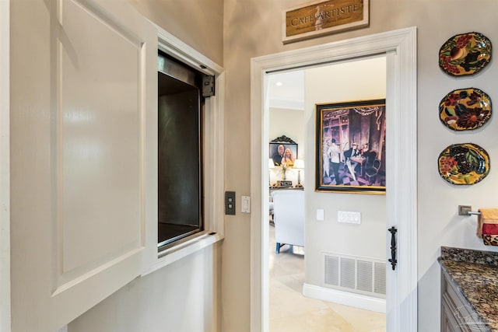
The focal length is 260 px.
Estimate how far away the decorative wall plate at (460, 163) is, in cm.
130.7
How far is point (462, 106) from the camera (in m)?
1.308
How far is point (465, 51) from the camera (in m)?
1.313
